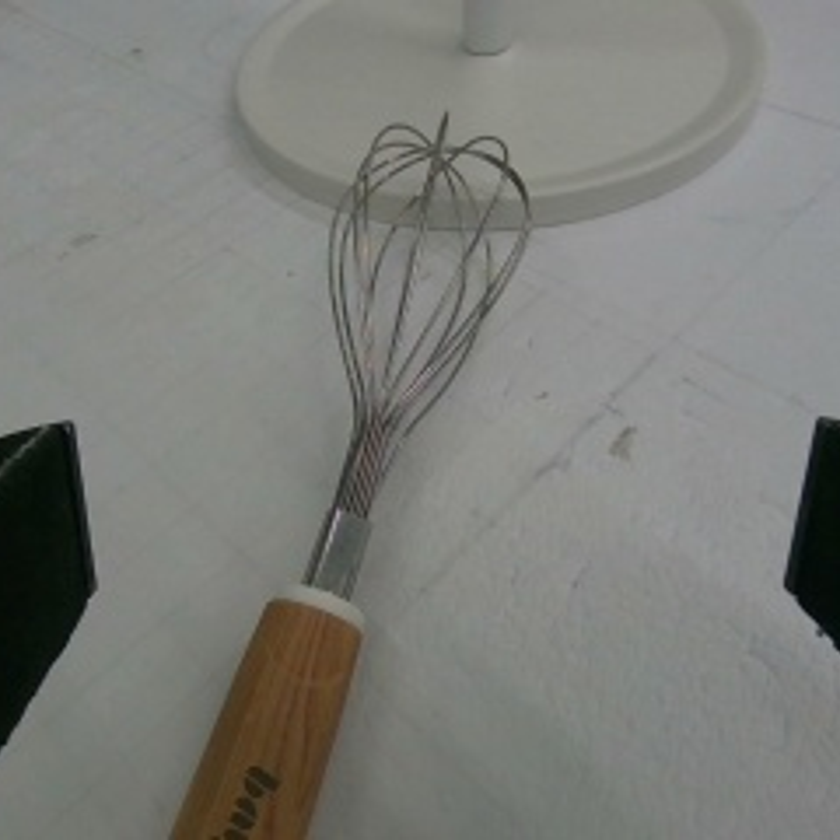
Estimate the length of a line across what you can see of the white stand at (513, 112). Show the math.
Actual size: about 18.3 cm
Edge pixels: (239, 112), (750, 112)
Size in pixels = 750 - 239 = 511 px
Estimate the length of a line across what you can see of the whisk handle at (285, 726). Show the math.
Actual size: about 2.1 cm
Edge pixels: (225, 707), (331, 742)
Size in pixels = sqrt((331 - 225)^2 + (742 - 707)^2) = 112 px
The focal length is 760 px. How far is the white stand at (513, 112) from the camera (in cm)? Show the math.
Distance = focal length * actual size / size in pixels = 760 * 18.3 / 511 = 27.2 cm
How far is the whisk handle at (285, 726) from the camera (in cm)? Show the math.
Distance = focal length * actual size / size in pixels = 760 * 2.1 / 112 = 14.2 cm
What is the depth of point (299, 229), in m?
0.262
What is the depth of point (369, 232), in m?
0.255
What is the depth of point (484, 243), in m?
0.244
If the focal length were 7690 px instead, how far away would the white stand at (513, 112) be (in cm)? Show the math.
Distance = focal length * actual size / size in pixels = 7690 * 18.3 / 511 = 275.4 cm
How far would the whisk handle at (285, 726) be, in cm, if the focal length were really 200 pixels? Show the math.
Distance = focal length * actual size / size in pixels = 200 * 2.1 / 112 = 3.8 cm
